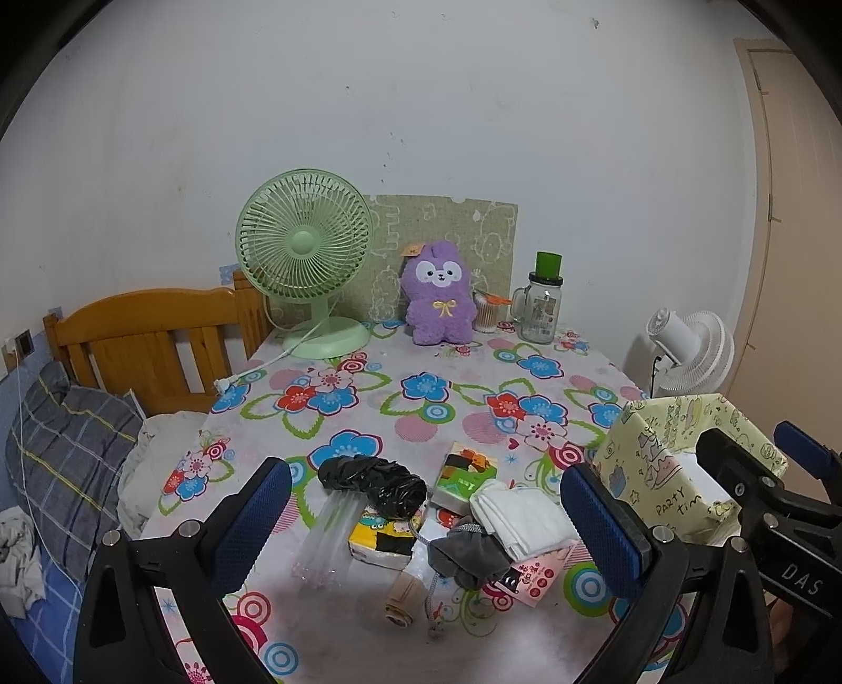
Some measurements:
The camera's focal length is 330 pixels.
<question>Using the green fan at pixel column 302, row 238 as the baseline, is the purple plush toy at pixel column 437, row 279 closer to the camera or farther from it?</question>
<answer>farther</answer>
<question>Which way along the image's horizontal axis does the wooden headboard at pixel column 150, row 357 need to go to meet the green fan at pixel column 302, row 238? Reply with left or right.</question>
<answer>right</answer>
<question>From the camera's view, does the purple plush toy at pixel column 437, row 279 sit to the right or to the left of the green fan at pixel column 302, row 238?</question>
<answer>right</answer>
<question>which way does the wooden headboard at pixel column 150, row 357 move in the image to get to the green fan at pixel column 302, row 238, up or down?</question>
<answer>up</answer>
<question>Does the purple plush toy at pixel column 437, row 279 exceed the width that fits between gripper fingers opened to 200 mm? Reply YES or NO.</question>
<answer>NO</answer>
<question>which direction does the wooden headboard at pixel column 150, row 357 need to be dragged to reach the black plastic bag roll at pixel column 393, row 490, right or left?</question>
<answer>right</answer>
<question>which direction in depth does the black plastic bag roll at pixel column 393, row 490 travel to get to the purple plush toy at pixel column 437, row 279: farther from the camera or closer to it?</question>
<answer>farther</answer>
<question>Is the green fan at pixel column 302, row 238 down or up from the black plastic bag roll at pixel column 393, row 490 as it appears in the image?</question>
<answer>up</answer>
